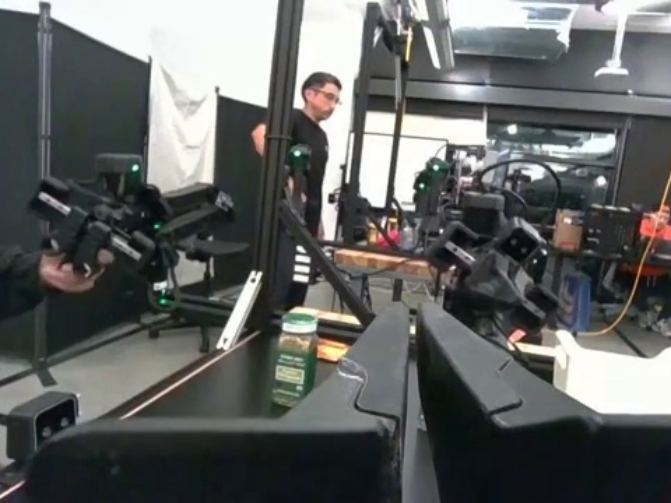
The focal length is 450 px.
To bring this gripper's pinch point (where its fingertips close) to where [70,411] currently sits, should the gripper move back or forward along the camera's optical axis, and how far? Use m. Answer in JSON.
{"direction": "forward", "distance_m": 0.392}

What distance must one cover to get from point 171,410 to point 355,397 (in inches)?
22.47

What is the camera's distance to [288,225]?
861mm

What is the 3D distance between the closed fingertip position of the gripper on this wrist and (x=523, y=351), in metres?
0.79

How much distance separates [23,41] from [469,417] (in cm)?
314.9

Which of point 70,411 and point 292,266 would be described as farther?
point 292,266

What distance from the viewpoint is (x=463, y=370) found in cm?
6.9

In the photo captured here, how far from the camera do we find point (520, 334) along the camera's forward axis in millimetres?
610

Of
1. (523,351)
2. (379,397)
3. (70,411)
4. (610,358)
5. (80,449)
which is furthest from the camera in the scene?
(523,351)

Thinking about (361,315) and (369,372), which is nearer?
(369,372)

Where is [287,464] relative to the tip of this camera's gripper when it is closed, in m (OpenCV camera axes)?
(-0.024, -0.002, -0.075)

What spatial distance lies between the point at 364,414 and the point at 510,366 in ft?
0.09

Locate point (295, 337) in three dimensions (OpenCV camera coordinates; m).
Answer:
(-0.050, 0.110, 0.582)

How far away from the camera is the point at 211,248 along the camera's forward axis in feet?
11.74

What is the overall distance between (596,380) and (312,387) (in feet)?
1.30

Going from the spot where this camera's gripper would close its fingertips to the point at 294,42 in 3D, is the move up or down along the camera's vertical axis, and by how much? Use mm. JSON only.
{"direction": "up", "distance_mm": 405}

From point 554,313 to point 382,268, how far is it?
1369mm

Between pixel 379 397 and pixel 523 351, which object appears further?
pixel 523 351

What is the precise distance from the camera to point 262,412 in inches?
22.71

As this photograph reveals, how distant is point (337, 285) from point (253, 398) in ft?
0.96

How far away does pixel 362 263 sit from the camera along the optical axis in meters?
1.97

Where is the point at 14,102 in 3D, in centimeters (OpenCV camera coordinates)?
(-170.2, -79.5, 251.1)

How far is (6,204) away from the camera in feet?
8.41

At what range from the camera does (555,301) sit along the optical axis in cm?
56.6

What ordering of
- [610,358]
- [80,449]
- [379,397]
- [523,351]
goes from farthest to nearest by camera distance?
[523,351] → [610,358] → [379,397] → [80,449]

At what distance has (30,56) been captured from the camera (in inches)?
98.06

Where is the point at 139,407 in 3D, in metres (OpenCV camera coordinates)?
(-0.237, 0.190, 0.565)
